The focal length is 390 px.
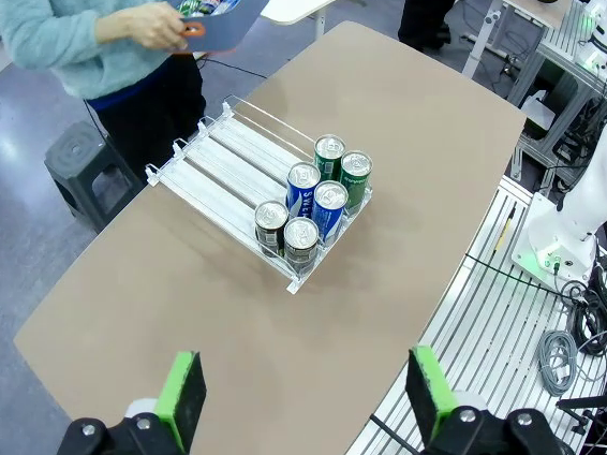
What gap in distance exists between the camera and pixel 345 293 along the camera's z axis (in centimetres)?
66.3

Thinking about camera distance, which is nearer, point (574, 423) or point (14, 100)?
point (574, 423)

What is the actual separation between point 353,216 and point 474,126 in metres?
0.425

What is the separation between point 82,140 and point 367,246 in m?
1.289

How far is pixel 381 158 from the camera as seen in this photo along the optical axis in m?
0.800

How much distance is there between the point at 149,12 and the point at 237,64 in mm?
1731

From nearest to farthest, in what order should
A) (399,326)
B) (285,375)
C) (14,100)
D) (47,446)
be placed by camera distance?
(285,375) < (399,326) < (47,446) < (14,100)

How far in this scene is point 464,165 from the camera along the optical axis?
2.643 ft

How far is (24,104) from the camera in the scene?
2029 millimetres

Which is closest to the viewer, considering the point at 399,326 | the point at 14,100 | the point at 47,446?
the point at 399,326

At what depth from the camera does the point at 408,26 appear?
216.3 centimetres

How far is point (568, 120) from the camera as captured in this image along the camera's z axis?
1.554 metres

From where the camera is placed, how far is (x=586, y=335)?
752 mm

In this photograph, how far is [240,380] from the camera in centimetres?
58.6

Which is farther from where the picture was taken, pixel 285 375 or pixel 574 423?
pixel 574 423

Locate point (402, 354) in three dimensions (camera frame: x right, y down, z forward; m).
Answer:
(0.168, 0.215, 0.617)

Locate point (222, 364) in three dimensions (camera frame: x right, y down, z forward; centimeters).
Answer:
(-13.3, 22.3, 59.7)

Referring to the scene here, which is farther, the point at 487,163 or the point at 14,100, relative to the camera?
the point at 14,100

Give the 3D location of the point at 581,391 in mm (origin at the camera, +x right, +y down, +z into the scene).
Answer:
(672, 390, 699)

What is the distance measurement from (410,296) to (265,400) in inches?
12.14

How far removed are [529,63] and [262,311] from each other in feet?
5.661

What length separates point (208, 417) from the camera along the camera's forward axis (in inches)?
21.81

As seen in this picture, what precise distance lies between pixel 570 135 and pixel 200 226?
2.063 meters
